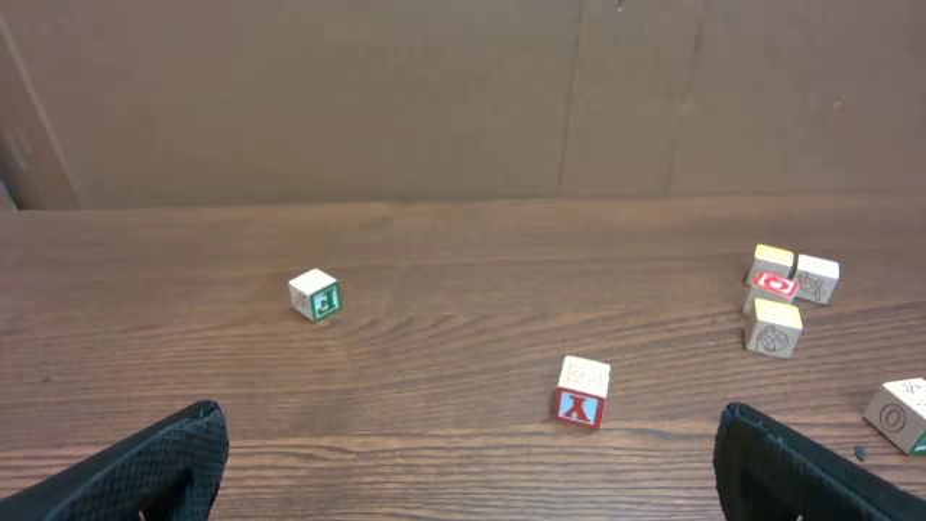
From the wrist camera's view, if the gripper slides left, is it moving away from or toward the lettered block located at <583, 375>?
away from
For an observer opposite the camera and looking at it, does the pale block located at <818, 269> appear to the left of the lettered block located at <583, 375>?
yes
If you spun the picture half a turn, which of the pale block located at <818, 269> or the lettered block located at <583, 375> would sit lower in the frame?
the pale block
